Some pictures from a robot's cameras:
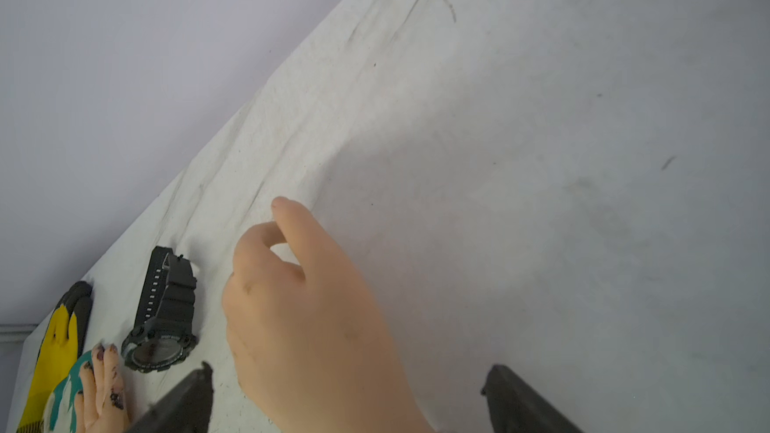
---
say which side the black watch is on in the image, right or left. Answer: left
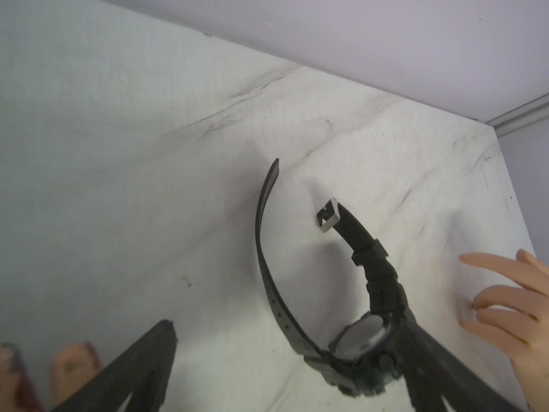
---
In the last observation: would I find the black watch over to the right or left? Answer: right
